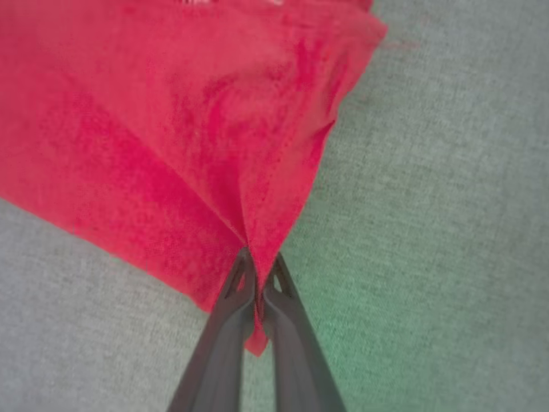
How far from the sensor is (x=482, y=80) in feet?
0.370

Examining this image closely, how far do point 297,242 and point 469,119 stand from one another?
0.268 feet

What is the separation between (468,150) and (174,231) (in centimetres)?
11.6

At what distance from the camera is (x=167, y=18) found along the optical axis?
9.9cm

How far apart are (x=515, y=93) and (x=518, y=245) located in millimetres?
60

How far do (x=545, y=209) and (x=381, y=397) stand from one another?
0.322 feet

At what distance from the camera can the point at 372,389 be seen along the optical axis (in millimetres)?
113

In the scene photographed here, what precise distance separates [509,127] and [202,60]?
0.120 metres

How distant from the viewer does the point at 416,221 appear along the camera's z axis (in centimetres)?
11.1

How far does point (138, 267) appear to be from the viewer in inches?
4.17

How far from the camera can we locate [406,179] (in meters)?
0.110

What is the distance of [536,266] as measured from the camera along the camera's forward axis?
0.114 metres

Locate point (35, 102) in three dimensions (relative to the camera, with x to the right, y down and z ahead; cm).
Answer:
(-9.3, -4.0, 10.2)

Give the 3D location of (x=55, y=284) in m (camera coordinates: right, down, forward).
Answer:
(-0.088, 0.032, 0.106)

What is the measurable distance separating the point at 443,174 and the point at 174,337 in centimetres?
12.2

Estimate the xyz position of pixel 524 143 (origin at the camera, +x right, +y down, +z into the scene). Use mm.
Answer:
(97, -24, 114)

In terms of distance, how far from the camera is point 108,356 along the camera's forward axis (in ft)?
0.358

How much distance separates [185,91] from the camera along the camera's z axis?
100 millimetres
